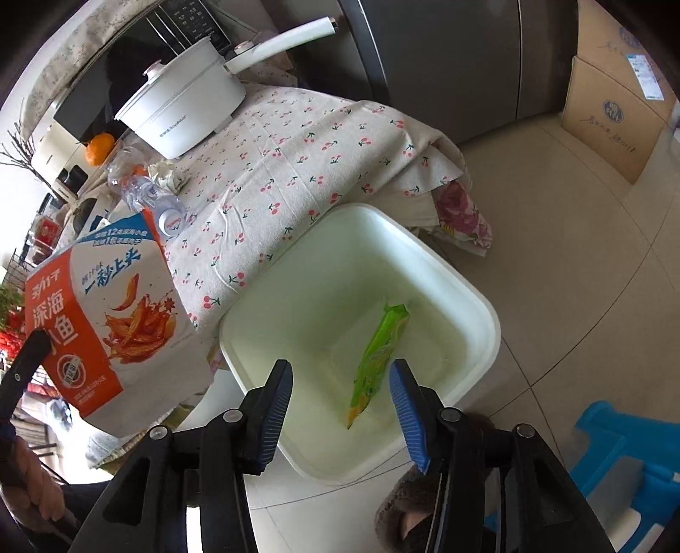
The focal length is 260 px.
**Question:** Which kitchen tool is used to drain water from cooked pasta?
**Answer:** A colander

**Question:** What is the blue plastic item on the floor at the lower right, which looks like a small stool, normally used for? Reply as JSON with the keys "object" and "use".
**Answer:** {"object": "small stool", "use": "sitting on or stepping up on"}

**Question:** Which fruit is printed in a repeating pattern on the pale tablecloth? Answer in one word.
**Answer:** Cherries

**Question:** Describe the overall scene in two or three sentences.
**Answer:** A black two-jawed gripper with blue pads reaches over a pale open tub that holds a narrow green packet. To the left, a cloth-covered surface holds a white pot with a long handle, and a large orange and white snack bag is held up nearby. Cardboard boxes and a blue plastic item stand on the tiled floor to the right.

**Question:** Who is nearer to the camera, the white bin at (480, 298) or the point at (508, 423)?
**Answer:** the white bin at (480, 298)

